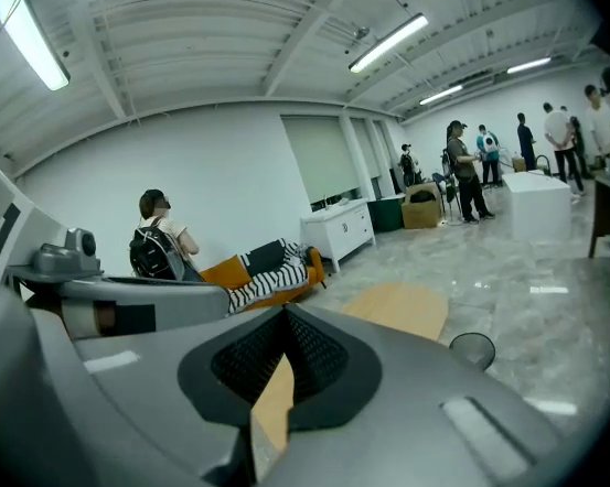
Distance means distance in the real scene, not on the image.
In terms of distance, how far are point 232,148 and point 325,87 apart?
2.115 m

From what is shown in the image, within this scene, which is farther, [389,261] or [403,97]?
[403,97]

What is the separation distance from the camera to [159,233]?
0.795m

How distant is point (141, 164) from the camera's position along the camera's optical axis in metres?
1.249

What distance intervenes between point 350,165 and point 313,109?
1.352 m

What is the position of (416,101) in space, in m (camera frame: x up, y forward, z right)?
(3.839, 3.326, 3.294)

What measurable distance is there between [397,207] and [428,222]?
594mm

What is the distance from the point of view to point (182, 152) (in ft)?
4.919

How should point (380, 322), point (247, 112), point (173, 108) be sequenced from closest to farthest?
point (380, 322) → point (173, 108) → point (247, 112)

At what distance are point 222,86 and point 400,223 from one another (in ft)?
12.021

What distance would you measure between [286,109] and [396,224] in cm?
282.8

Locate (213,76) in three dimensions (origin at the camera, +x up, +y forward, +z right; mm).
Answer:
(1983, 1232, -1054)

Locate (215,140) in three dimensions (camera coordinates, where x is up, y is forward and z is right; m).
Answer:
(1.302, 1.700, -1.123)

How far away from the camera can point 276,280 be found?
1.672m

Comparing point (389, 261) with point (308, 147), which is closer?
point (389, 261)

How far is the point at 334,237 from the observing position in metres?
2.231

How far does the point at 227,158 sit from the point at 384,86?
362.3cm

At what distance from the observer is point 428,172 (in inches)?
173.81

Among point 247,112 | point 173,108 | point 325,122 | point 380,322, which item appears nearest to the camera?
point 380,322

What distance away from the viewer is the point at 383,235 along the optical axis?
3040mm

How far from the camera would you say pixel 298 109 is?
2.340 meters

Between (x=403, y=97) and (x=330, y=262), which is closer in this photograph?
(x=330, y=262)

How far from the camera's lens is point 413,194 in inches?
105.91
